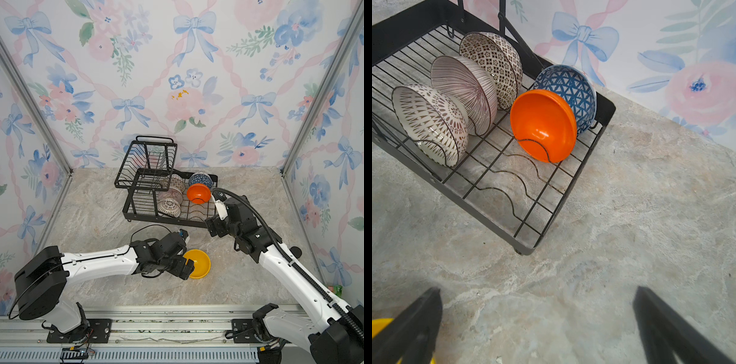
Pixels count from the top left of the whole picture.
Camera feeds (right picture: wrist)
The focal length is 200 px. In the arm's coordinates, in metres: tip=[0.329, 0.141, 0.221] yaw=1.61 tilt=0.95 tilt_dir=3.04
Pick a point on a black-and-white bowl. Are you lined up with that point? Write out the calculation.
Black-and-white bowl: pixel (433, 122)
Spot straight below the gripper: (508, 295)
Error right in the image ≈ -0.134 m
Error up in the image ≈ 0.230 m
Image right, in the arm's axes = (cos(yaw), sin(yaw)) = (cos(1.61), sin(1.61)) = (-0.039, 0.999)
Image up, in the arm's axes = (-sin(yaw), cos(yaw)) = (-0.999, -0.039)
Move = error right × image right + error up × image up = -0.134 × (-0.039, 0.999) + 0.230 × (-0.999, -0.039) = (-0.225, -0.143) m
Target = tip + move = (0.329, 0.141) + (-0.225, -0.143) = (0.104, -0.002) m
Distance to move = √((-0.225)² + (-0.143)²) = 0.267 m
Lined up (within 0.02 m)? 0.267 ≥ 0.02, so no
